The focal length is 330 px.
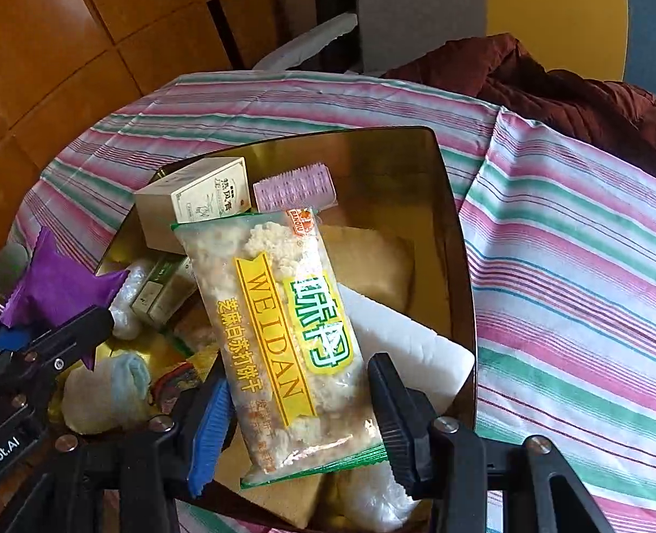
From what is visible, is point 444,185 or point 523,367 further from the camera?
point 444,185

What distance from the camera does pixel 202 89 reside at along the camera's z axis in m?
0.573

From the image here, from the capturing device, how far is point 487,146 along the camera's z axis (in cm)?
30.1

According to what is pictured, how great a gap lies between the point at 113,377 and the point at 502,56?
2.043 ft

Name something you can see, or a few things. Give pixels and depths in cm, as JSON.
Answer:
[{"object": "purple packet", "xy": [54, 283], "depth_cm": 11.8}]

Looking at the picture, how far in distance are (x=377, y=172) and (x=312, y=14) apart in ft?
4.079

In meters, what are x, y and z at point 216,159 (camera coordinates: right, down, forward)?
(-0.103, -0.101, 0.288)

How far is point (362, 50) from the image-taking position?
85.1 cm

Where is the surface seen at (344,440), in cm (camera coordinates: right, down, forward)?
(0.7, 6.0, 10.5)

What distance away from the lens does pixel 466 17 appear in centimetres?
61.8

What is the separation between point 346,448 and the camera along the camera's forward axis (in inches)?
4.11

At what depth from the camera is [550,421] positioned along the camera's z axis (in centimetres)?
15.5

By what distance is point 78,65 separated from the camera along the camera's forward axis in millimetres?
583

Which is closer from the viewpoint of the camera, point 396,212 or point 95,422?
point 95,422

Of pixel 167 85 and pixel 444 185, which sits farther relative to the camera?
pixel 167 85

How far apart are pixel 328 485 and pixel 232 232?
122 mm

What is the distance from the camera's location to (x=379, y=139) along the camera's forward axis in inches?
10.49

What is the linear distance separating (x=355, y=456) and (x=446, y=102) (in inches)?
15.75
